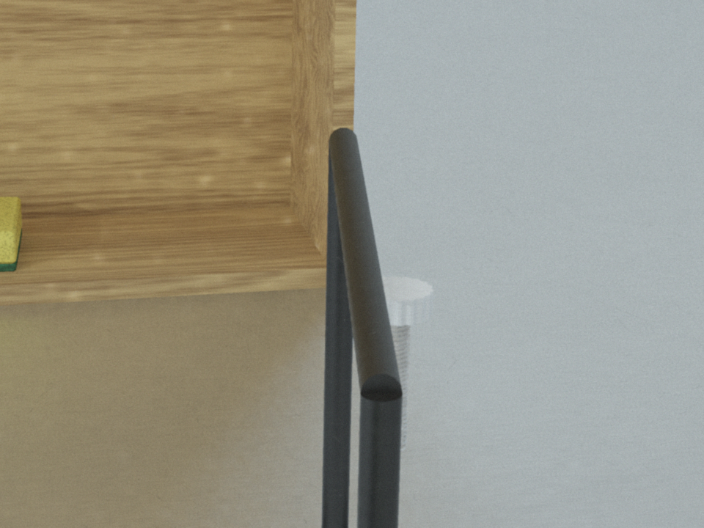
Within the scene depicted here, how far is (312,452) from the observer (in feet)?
3.790

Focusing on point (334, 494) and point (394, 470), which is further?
point (334, 494)

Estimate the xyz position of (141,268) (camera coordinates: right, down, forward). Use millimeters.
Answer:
(-153, 3, 1417)

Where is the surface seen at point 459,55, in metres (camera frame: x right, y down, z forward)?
(0.120, -0.233, 2.172)

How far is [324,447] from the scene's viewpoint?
3.205ft

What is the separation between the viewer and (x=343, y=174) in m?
0.854

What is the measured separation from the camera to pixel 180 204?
1.547m

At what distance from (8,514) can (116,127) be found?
508 millimetres

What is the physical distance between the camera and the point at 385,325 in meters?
0.679

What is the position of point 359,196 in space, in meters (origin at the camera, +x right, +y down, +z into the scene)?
(0.003, -0.029, 0.822)

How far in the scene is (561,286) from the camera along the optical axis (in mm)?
1446

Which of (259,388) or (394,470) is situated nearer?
(394,470)

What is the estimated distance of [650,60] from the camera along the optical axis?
2.168 meters

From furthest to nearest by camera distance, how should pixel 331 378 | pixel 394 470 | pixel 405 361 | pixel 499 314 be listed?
pixel 499 314
pixel 331 378
pixel 405 361
pixel 394 470

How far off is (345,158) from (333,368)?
0.426 feet

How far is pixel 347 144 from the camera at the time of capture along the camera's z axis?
2.944ft

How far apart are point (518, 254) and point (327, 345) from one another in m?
0.577

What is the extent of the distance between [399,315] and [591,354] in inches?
22.94

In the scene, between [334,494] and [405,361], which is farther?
[334,494]

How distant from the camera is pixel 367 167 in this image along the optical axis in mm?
1736

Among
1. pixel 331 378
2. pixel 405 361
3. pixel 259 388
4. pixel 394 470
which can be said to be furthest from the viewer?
pixel 259 388

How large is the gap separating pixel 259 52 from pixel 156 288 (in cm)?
22.9
